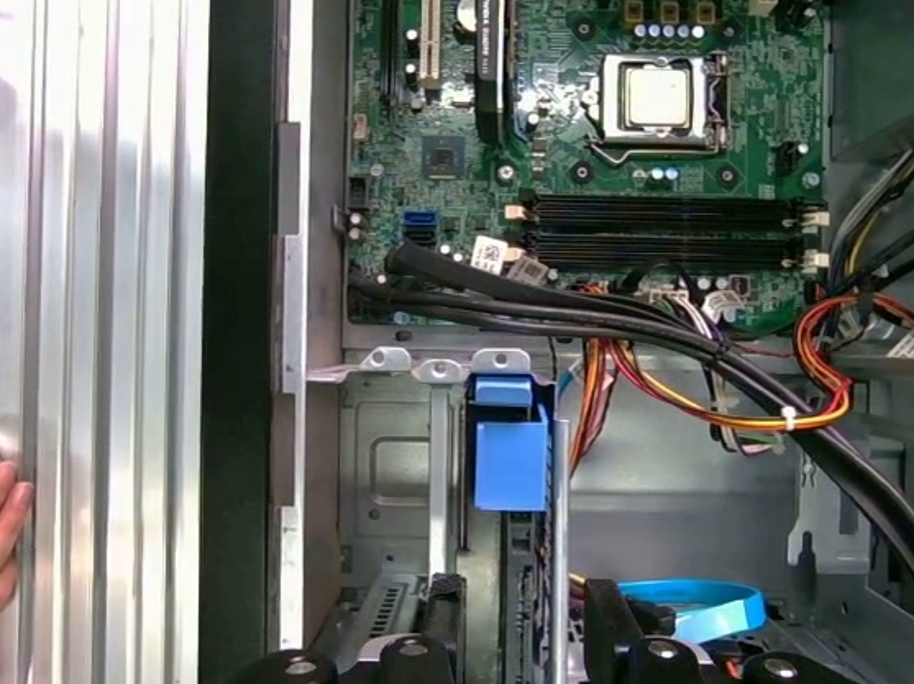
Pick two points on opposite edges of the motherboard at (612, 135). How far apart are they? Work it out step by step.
Real size ≈ 24.3 cm
Edges: (350, 133), (823, 137)
Size in pixels = √((823 - 350)² + (137 - 133)²) = 473 px
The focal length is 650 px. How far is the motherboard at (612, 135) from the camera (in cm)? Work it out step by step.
Distance = focal length · real size / size in pixels = 650 · 24.3 / 473 = 33.4 cm
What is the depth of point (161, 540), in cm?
35.0
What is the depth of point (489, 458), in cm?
19.1
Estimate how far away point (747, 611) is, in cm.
17.6
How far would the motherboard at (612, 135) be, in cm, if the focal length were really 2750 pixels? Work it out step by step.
Distance = focal length · real size / size in pixels = 2750 · 24.3 / 473 = 141.3 cm
